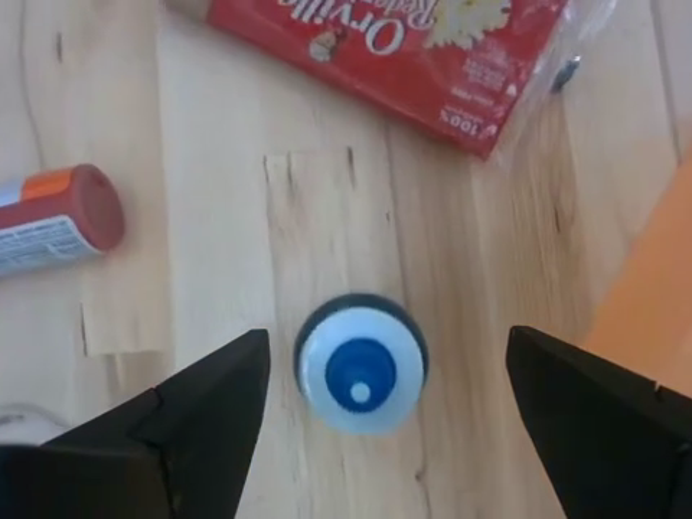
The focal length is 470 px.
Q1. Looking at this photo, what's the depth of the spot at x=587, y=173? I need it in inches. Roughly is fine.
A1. Approximately 8 in.

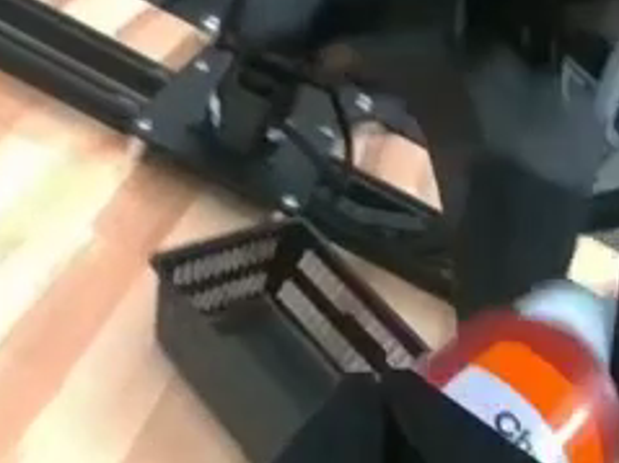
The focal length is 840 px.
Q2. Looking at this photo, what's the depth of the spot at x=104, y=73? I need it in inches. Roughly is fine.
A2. Approximately 24 in.

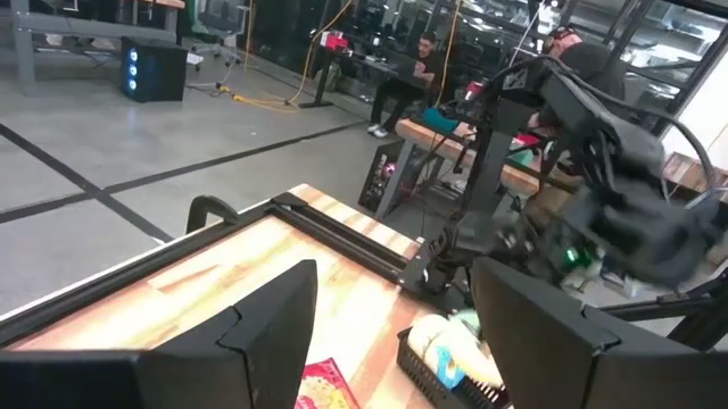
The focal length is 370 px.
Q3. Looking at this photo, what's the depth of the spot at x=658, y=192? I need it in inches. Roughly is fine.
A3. Approximately 14 in.

